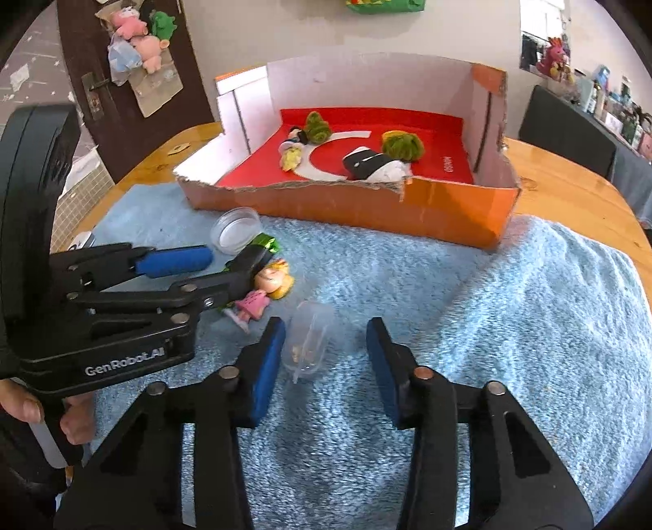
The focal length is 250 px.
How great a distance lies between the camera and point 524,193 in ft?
0.641

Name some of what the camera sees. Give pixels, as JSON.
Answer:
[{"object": "small clear plastic container", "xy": [307, 347]}]

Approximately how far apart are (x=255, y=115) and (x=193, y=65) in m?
1.439

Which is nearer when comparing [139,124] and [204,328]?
[204,328]

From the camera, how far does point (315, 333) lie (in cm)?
12.9

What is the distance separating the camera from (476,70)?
17.5 cm

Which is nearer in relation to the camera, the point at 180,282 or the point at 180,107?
the point at 180,282

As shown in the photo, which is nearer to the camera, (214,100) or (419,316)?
(419,316)

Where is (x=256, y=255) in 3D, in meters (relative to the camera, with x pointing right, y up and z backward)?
(-0.041, 0.003, -0.151)

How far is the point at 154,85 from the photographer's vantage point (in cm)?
83.5

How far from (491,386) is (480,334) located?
55mm

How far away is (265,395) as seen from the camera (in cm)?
7.7

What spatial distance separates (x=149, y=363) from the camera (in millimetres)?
70

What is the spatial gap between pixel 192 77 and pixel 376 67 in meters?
1.490

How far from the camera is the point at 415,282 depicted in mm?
144

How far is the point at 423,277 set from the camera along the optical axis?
14.6 cm

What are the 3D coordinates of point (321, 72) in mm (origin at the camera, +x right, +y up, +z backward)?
(-4, 248, -265)

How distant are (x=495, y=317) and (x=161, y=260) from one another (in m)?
0.211
